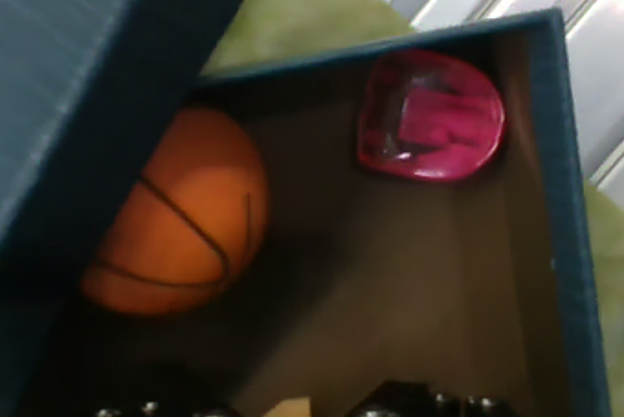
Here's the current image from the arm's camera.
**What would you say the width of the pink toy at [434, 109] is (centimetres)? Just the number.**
4.0

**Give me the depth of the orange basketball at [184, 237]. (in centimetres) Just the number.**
20.1

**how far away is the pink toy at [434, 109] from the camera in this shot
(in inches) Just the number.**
9.4

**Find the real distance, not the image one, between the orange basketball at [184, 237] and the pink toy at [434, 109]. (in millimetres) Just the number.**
84

